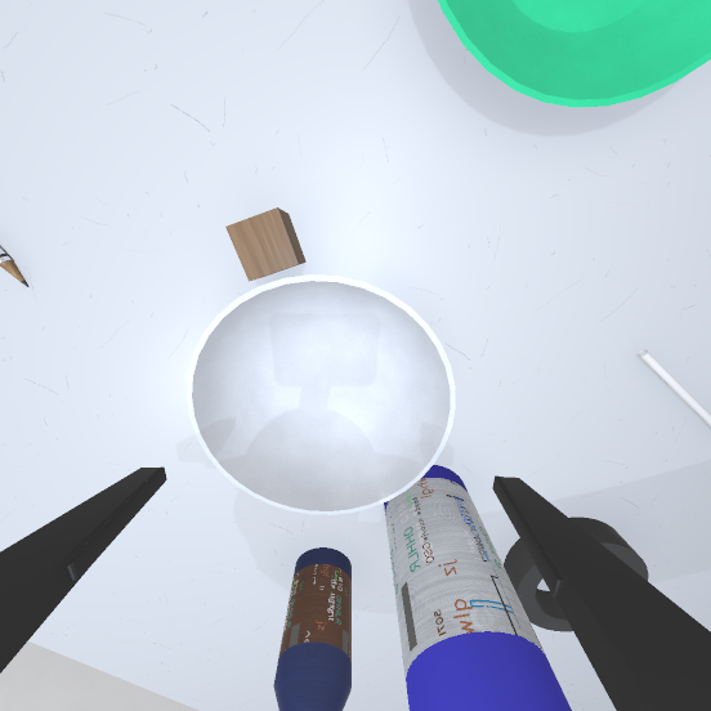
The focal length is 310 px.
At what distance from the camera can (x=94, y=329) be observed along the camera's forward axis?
204 millimetres

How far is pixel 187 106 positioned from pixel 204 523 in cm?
29.6

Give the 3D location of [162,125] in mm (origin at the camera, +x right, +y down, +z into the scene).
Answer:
(-105, -125, 168)

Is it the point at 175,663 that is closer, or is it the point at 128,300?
the point at 128,300

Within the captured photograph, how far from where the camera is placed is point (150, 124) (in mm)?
167

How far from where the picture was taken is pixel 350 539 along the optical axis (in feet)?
0.874

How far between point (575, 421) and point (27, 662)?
635 mm

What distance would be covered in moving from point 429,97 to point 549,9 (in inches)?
2.53

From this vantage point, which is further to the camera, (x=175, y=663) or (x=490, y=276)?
(x=175, y=663)

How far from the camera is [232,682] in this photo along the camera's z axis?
1.093 ft

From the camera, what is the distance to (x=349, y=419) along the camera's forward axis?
223 mm

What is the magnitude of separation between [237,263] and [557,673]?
1.702ft

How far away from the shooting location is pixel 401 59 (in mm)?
159

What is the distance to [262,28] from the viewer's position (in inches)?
6.10

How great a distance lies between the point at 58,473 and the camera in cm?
24.2

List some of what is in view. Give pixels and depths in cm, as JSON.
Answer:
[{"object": "bowl", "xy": [321, 394], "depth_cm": 21.7}, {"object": "block", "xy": [265, 244], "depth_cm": 16.0}, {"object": "bottle", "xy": [461, 612], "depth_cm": 14.3}]

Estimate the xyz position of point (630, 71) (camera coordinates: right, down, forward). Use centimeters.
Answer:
(13.1, -13.5, 14.7)

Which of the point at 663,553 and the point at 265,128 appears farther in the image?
the point at 663,553
